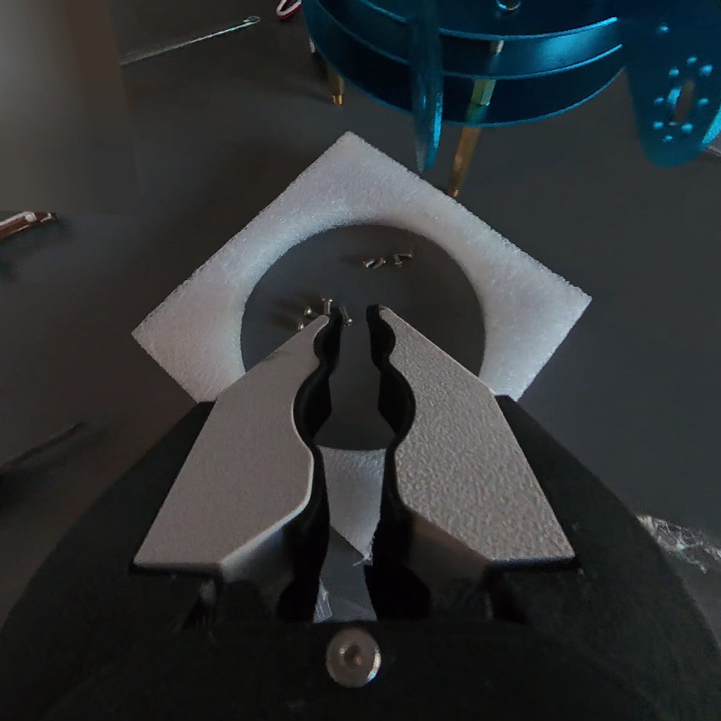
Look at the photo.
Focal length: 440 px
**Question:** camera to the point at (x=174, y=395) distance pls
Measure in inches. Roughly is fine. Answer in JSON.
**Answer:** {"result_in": 6}

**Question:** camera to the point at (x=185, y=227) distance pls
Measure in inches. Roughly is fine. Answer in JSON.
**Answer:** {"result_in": 7}

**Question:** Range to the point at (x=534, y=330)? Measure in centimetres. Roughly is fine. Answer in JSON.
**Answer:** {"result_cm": 16}

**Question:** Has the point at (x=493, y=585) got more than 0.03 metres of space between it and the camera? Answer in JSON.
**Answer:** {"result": true}

